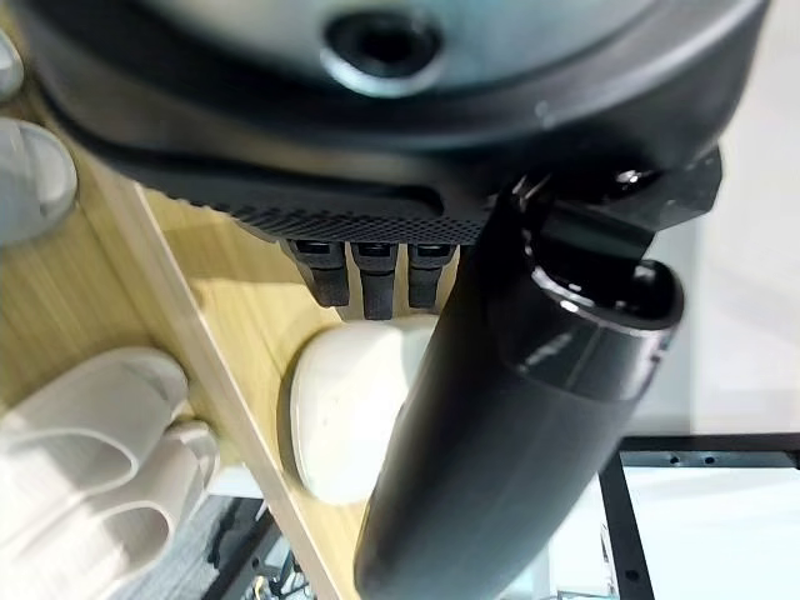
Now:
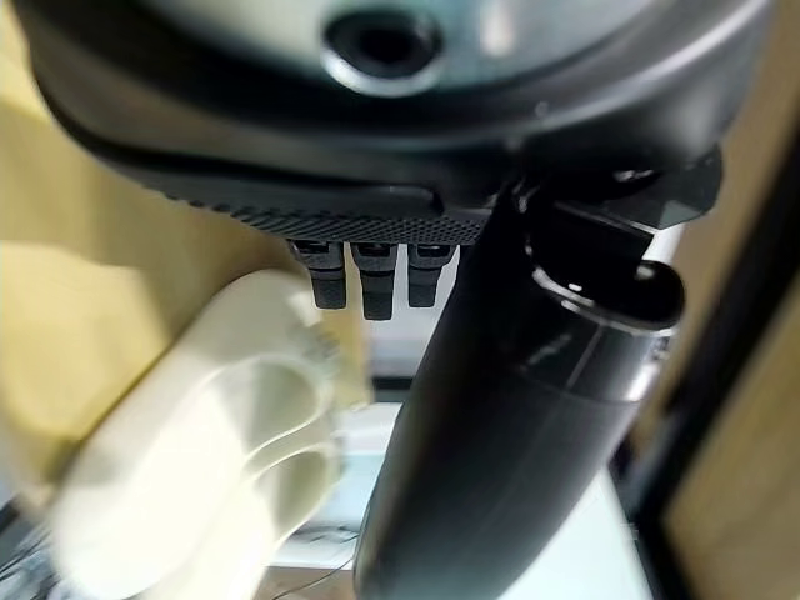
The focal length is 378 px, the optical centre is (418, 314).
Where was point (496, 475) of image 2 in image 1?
on the gripper
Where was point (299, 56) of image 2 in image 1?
on the gripper
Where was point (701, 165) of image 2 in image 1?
on the gripper
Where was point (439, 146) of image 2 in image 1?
on the gripper
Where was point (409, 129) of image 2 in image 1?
on the gripper
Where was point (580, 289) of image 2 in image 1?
on the gripper
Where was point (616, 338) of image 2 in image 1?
on the gripper
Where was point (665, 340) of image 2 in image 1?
on the gripper
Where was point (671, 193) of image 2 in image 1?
on the gripper
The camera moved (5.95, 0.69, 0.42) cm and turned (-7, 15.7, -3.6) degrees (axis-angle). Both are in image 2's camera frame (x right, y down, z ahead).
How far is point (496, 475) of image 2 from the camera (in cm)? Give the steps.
Same point in image 1: it moves with the camera, so can't triangulate
Depth by eye ≈ 6.8 cm
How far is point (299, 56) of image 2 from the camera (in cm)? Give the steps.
Same point in image 1: it moves with the camera, so can't triangulate
Depth by eye ≈ 4.1 cm
